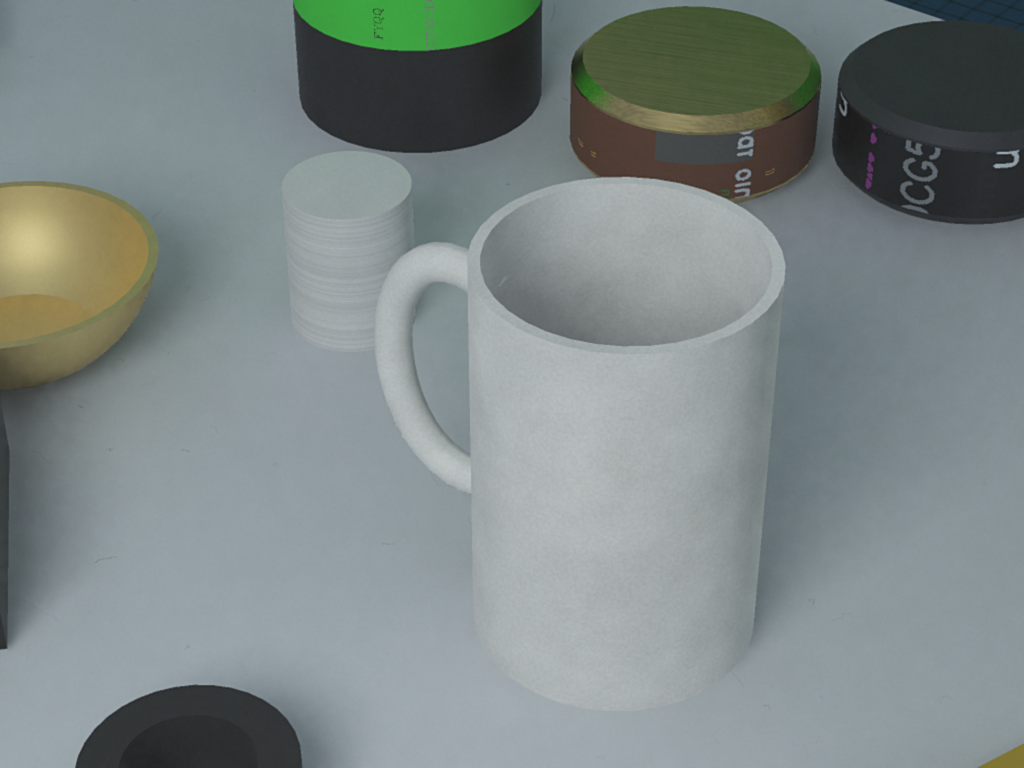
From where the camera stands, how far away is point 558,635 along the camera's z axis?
526 millimetres

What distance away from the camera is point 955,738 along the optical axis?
1.736 ft

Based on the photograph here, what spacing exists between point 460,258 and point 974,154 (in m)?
0.23

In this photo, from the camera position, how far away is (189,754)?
20.37 inches

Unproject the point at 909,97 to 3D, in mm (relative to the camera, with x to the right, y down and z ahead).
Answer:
(131, -94, 711)

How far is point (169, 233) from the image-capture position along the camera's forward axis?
2.332 ft

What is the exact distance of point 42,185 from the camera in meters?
0.67

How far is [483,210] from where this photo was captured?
28.41 inches

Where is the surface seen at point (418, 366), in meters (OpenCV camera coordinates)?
(-0.028, -0.005, 0.652)

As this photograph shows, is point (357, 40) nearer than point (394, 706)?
No

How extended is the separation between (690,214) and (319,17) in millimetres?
250

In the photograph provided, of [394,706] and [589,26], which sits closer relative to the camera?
[394,706]

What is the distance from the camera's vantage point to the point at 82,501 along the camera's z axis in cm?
60.2

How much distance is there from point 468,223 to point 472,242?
0.21 meters

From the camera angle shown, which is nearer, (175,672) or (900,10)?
(175,672)

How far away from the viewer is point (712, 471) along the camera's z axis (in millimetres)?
498

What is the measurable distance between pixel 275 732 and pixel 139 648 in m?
0.07

